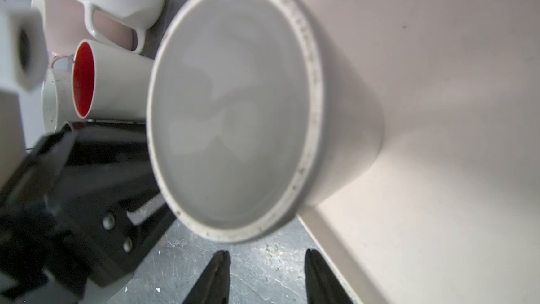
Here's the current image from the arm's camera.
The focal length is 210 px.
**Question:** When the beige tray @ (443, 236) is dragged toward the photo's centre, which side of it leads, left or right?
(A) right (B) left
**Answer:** B

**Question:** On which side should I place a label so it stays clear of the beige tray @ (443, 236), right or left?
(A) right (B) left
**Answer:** B

